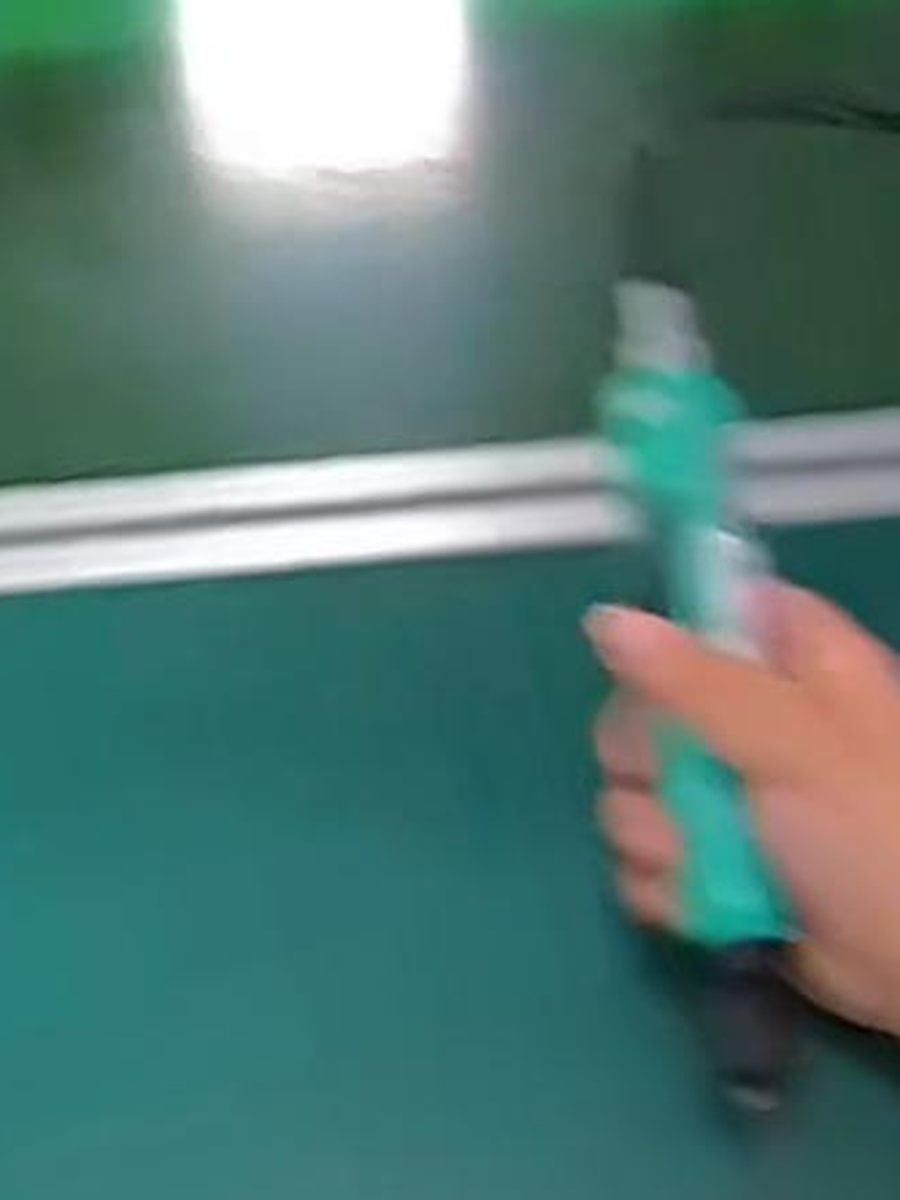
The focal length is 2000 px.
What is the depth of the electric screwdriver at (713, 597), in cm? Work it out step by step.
Edge pixels: (648, 280), (783, 1102)
Physical size parallel to the image plane ≈ 22.6 cm
Size in the image = √((783 - 648)² + (1102 - 280)²) = 833 px
Distance = focal length · physical size / size in the image = 2000 · 22.6 / 833 = 54.3 cm
